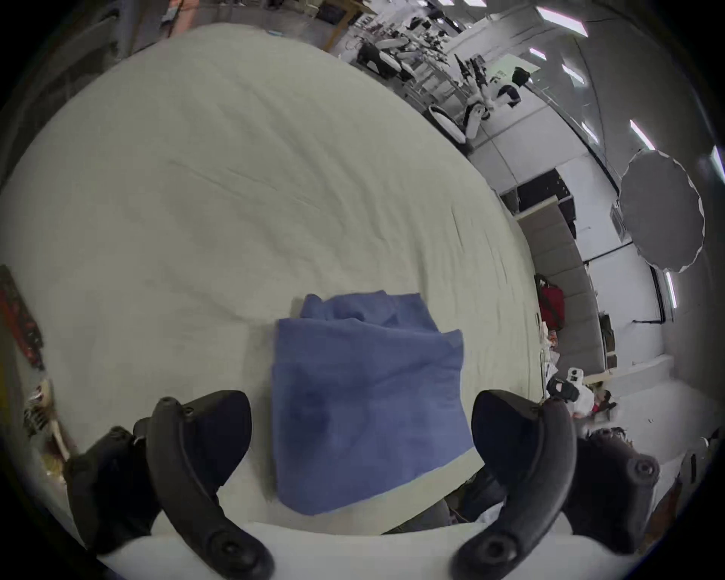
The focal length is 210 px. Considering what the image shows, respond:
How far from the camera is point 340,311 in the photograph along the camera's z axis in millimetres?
195

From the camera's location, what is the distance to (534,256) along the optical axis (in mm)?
1101

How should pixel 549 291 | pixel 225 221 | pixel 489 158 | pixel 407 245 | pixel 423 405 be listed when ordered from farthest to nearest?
1. pixel 489 158
2. pixel 549 291
3. pixel 407 245
4. pixel 423 405
5. pixel 225 221

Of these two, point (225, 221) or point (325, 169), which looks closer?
point (225, 221)

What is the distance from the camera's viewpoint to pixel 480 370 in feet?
1.064

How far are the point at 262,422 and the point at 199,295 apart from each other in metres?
0.107

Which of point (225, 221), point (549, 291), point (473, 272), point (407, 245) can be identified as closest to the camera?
point (225, 221)

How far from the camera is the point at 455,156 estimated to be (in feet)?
2.332

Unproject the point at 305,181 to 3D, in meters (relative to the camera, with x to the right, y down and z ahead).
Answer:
(-0.066, -0.125, 0.220)

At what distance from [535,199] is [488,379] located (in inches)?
182.18

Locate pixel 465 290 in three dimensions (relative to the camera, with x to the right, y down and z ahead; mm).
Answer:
(186, 0, 361)

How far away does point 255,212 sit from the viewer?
6.94 inches

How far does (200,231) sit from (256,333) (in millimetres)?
99

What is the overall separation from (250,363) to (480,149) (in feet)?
12.560

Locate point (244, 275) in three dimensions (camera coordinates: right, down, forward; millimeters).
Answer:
(-95, -12, 157)

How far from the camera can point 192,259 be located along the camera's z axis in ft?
0.439

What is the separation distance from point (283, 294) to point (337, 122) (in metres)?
0.321

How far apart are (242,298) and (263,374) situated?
0.201 feet

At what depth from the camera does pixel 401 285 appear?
0.856 feet

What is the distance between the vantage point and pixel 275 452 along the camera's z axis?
0.122 meters

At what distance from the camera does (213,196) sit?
154 mm

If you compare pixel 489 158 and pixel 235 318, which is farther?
pixel 489 158

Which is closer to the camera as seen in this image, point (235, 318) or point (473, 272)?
point (235, 318)
